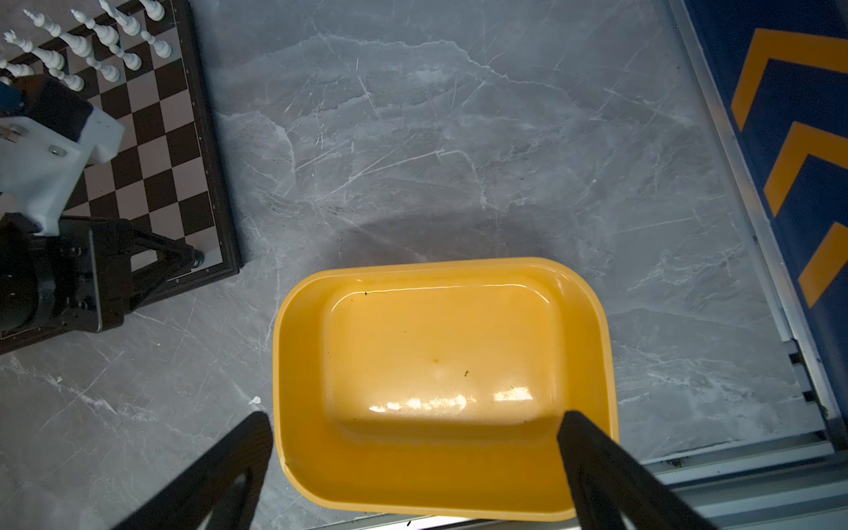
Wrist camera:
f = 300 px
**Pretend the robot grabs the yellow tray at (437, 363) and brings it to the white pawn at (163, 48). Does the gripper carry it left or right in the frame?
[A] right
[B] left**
B

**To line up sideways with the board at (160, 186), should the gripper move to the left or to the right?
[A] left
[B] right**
A

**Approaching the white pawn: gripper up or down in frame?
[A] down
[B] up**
B

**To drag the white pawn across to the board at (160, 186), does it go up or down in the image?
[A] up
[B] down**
B

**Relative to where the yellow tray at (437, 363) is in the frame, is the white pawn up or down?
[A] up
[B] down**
A

